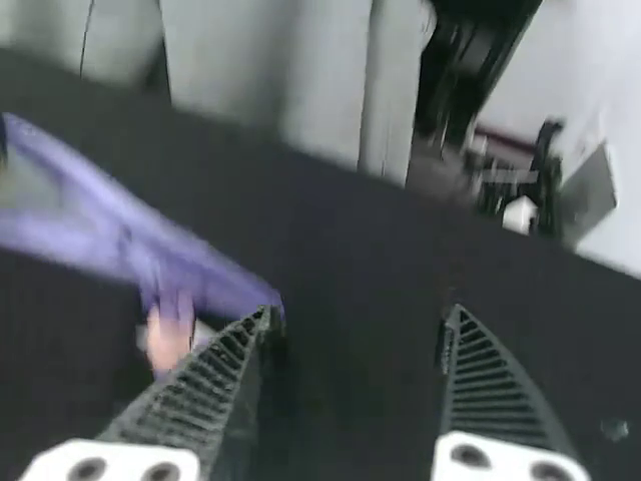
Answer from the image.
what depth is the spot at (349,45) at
20.3in
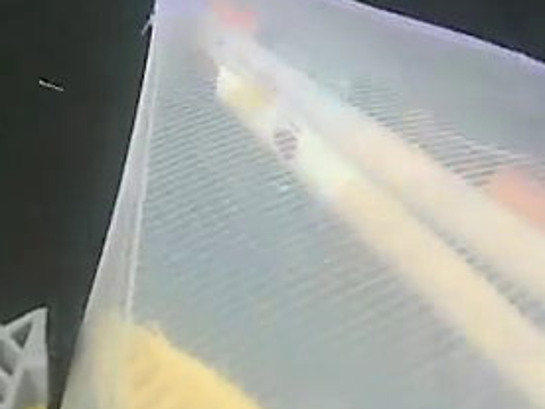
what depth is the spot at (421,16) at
10.7in
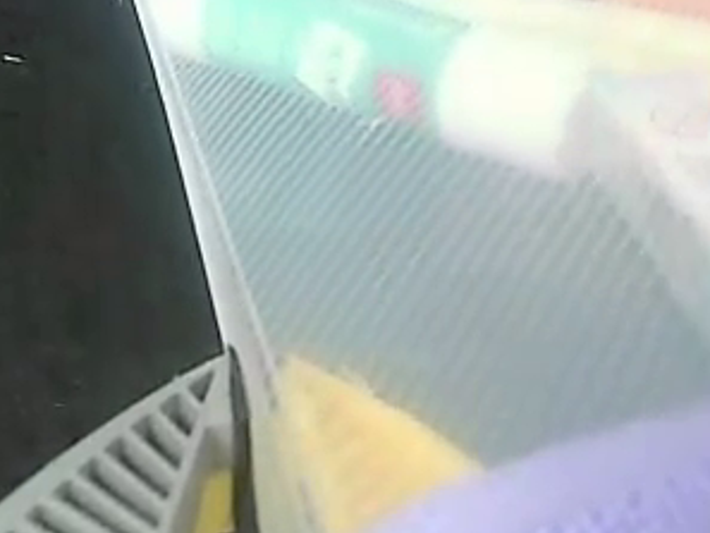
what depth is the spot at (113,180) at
10.4in
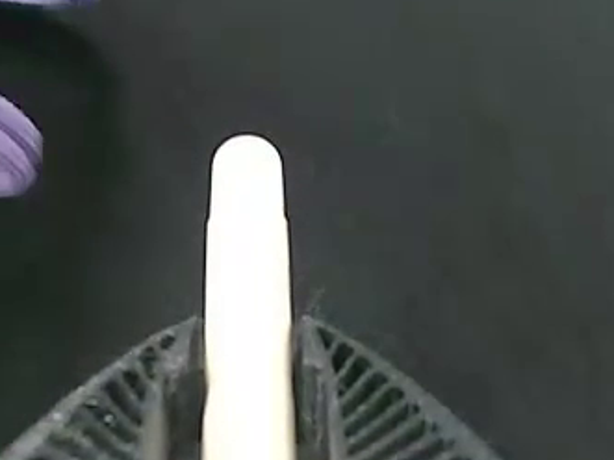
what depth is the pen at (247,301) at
5.3in
